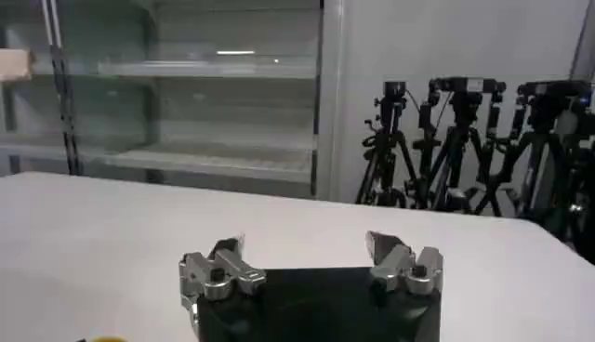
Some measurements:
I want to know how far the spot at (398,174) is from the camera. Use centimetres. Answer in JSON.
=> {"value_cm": 148}
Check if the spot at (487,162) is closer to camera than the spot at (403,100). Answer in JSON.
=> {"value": false}
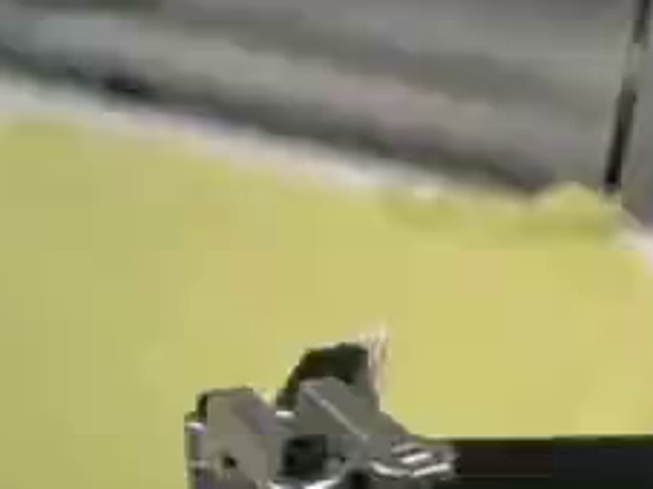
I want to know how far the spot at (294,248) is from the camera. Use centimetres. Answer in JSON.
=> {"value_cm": 44}
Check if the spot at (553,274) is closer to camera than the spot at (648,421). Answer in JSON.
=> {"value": false}
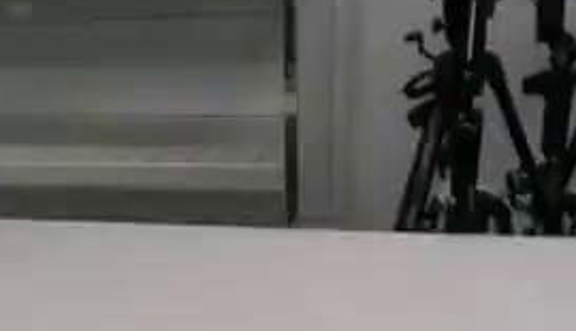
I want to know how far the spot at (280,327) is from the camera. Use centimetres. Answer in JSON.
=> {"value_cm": 45}
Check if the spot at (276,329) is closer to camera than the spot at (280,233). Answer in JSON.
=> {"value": true}
